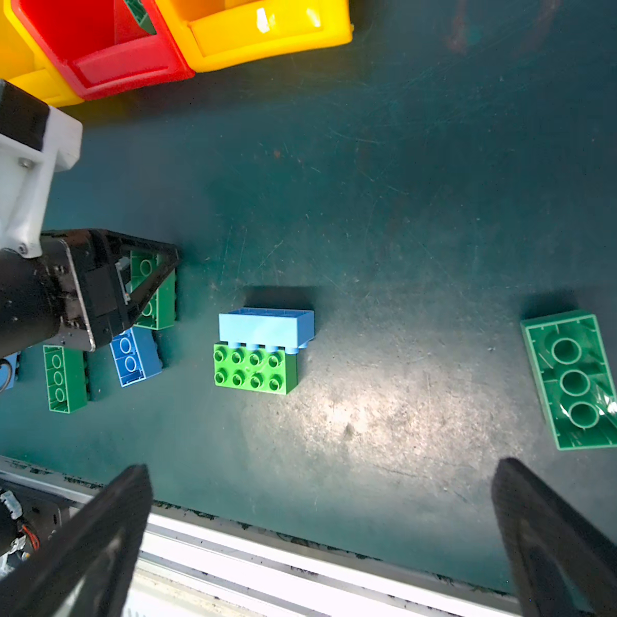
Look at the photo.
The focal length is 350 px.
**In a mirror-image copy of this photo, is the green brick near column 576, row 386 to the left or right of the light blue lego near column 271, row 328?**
left

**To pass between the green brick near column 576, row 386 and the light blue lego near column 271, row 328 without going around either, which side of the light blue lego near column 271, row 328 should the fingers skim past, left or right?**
right

